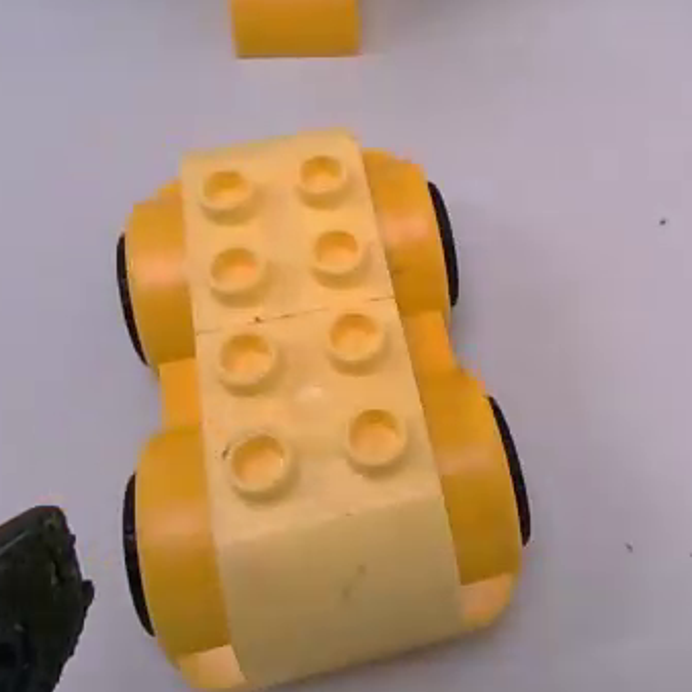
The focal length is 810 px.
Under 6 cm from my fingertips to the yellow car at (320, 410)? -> Yes
